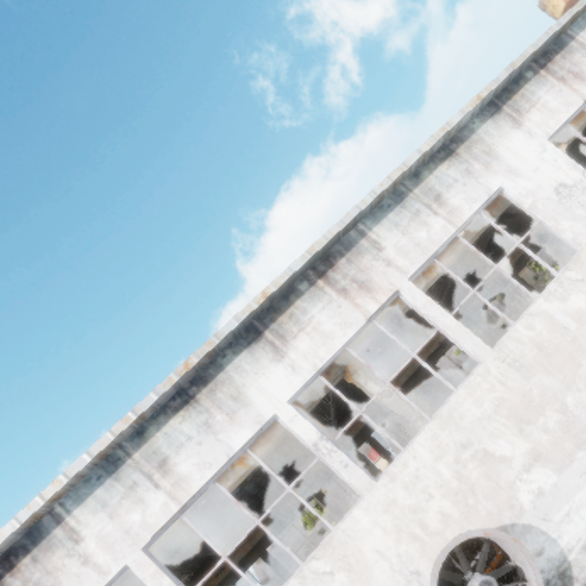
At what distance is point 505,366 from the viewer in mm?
11709

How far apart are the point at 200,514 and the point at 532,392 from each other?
28.7ft

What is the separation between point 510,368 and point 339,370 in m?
4.97

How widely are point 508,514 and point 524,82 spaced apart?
38.4ft

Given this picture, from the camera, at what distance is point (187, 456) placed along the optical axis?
11.4 meters

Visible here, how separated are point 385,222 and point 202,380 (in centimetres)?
577

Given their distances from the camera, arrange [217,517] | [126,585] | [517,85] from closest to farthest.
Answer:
[126,585] < [517,85] < [217,517]

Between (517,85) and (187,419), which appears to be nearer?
(187,419)

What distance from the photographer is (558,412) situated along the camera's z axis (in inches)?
438

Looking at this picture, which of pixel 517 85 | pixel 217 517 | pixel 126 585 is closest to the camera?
pixel 126 585

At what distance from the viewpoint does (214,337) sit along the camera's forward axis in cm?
1212

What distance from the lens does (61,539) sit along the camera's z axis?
10928mm

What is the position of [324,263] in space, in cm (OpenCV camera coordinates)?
(82, -63, 1324)

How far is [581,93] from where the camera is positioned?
15.0 metres

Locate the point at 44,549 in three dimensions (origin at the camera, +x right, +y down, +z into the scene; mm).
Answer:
(-4776, 5064, 10871)

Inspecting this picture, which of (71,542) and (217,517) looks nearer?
(71,542)

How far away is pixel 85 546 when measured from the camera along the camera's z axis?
10823 millimetres

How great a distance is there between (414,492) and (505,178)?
8383 mm

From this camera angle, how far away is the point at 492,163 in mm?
14190

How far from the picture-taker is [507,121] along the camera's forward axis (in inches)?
581

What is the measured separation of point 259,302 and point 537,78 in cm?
1015

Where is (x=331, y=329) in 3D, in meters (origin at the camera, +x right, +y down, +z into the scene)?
(0.92, 0.88, 12.47)

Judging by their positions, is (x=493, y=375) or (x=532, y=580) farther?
(x=493, y=375)
